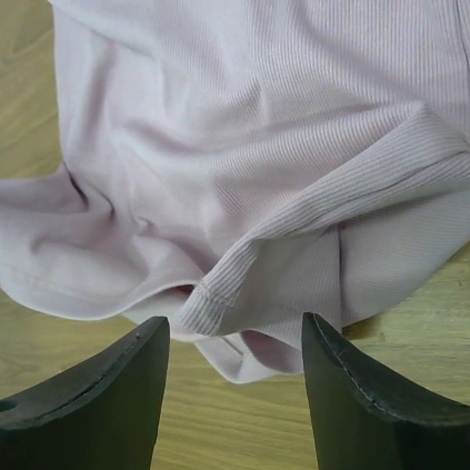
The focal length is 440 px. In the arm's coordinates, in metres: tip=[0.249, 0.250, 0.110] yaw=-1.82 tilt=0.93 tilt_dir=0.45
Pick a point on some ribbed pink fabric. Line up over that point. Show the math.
Ribbed pink fabric: pixel (283, 158)
Going straight down, the gripper lands at: (331, 289)
Gap right in the image ≈ -0.017 m
Gap up in the image ≈ 0.056 m
Image right, in the arm's axes = (cos(yaw), sin(yaw)) = (cos(-1.82), sin(-1.82)) = (-0.247, -0.969)
Image up, in the arm's axes = (-sin(yaw), cos(yaw)) = (0.969, -0.247)
Move = gap right × image right + gap up × image up = -0.017 × (-0.247, -0.969) + 0.056 × (0.969, -0.247) = (0.058, 0.003) m
Target = tip + move = (0.249, 0.250) + (0.058, 0.003) = (0.307, 0.253) m
Length of the move = √(0.058² + 0.003²) = 0.058 m
Already lined up (within 0.02 m)? 0.058 ≥ 0.02, so no
